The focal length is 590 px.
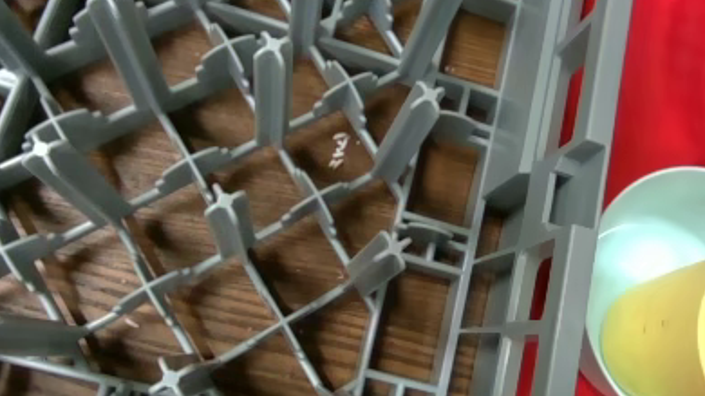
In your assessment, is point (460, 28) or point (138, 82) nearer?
point (138, 82)

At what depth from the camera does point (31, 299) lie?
246mm

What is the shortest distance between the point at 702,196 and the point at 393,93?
153 millimetres

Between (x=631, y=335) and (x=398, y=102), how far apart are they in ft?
0.49

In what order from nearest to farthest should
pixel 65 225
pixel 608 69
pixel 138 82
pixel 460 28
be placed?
pixel 608 69 → pixel 138 82 → pixel 65 225 → pixel 460 28

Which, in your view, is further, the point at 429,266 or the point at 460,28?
the point at 460,28

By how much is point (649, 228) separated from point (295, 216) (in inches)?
6.92

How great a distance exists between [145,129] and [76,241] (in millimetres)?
57

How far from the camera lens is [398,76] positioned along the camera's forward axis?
0.908 feet

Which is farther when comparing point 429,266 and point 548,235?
point 429,266

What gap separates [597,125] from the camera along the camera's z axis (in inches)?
7.48

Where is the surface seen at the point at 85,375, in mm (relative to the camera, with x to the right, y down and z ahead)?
(-103, 69, 230)

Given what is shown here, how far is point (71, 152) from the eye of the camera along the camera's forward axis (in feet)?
0.60

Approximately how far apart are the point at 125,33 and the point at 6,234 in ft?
0.30

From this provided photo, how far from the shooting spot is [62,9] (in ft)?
0.88

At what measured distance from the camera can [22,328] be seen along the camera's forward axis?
18.0 cm

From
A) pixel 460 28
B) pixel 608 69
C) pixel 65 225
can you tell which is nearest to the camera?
pixel 608 69

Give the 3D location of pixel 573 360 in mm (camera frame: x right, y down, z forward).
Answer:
(67, 49, 169)

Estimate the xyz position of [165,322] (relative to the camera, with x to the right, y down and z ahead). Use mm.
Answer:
(-79, 53, 251)

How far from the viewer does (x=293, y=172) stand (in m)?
0.25

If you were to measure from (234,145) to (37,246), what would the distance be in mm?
91

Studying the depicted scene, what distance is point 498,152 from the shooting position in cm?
26.7

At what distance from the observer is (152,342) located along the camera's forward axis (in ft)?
0.82
